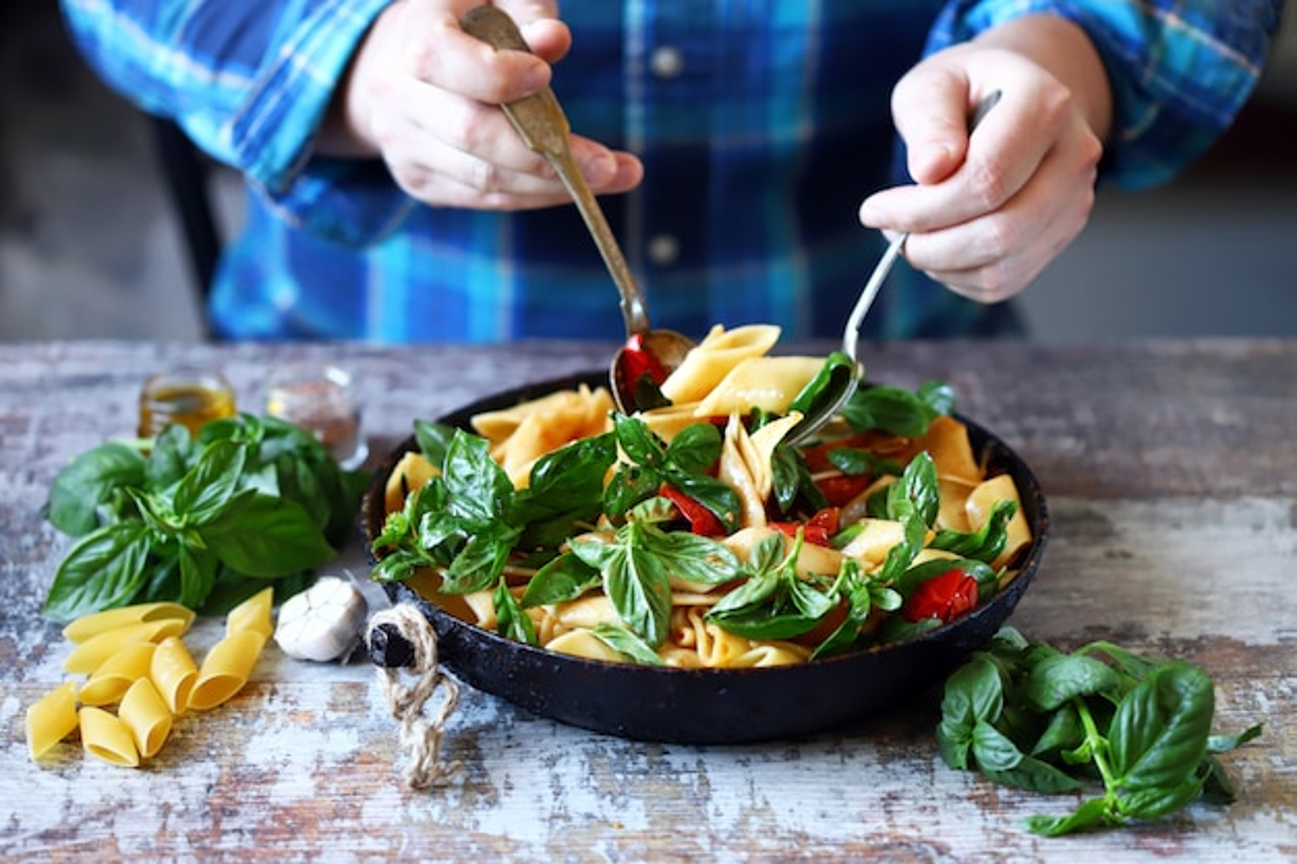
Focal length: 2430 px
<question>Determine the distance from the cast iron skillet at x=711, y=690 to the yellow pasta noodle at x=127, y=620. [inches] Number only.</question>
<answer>10.2</answer>
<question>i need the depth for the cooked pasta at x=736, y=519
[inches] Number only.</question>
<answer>36.7</answer>
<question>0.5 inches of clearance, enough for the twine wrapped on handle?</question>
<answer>No</answer>
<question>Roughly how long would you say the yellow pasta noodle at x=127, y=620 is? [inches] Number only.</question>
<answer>2.1</answer>
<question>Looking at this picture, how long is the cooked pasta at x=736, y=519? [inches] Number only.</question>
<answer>9.8</answer>
